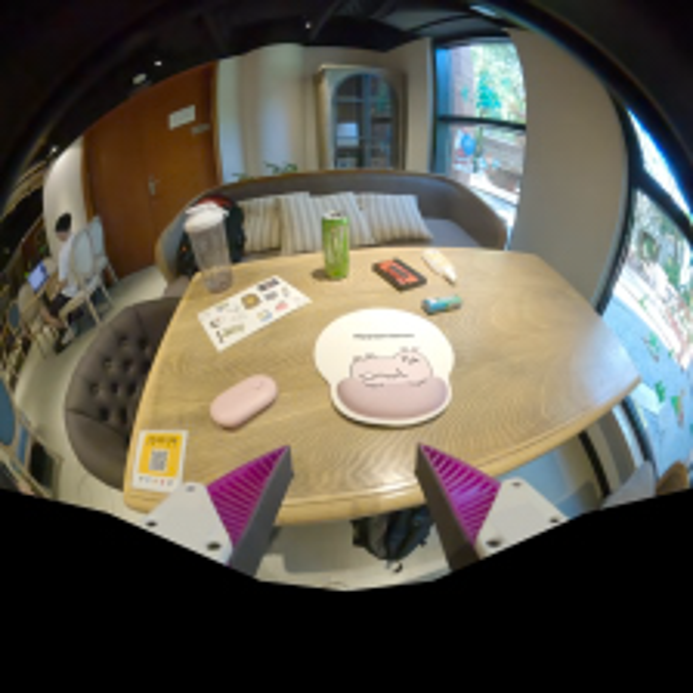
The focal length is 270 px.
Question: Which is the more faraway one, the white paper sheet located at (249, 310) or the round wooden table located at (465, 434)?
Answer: The white paper sheet.

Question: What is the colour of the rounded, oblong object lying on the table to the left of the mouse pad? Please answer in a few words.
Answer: Pale pink

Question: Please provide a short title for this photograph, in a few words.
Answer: Gripper Facing a Wooden Table

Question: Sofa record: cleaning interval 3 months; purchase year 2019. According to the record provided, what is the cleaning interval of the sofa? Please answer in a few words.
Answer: 3 months

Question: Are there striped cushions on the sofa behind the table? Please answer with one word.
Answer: Yes

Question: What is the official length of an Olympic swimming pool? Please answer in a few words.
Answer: 50 metres

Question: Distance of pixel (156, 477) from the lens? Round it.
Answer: 27 cm.

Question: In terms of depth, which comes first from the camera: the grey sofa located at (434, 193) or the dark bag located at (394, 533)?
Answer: The dark bag.

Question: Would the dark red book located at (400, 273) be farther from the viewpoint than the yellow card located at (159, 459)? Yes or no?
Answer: Yes.

